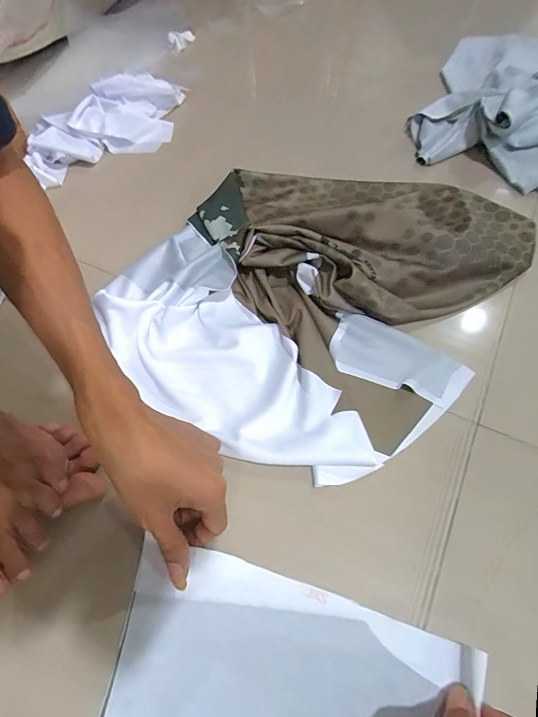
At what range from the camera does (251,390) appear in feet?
1.333

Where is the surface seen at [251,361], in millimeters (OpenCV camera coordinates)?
(-19, 2, 417)

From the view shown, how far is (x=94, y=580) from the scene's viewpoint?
323 mm

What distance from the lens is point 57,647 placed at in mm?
301

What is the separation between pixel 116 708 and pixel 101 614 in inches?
2.30

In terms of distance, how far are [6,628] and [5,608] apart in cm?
1.4

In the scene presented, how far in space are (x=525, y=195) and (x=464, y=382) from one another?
38.9 cm

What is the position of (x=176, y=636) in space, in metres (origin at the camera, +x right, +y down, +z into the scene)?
(-0.069, 0.204, 0.303)

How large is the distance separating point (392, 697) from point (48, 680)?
0.794 feet

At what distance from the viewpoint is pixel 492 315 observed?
1.652 ft

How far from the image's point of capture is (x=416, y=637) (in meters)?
0.306

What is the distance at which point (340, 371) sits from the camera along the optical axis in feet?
1.383

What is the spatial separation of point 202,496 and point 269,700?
144 millimetres

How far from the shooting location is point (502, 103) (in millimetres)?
606

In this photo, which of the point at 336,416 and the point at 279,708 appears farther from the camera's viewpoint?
the point at 336,416

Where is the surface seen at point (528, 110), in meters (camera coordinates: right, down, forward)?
(0.406, -0.391, 0.642)

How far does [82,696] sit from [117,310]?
31.5 centimetres

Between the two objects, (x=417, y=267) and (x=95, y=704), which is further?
(x=417, y=267)

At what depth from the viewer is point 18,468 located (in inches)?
12.38

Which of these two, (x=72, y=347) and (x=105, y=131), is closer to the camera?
(x=72, y=347)

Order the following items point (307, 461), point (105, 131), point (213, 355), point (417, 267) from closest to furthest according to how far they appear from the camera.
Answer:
point (307, 461) < point (213, 355) < point (417, 267) < point (105, 131)

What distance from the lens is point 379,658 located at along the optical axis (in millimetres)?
300

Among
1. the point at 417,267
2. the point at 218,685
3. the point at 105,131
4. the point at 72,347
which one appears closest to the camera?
the point at 72,347
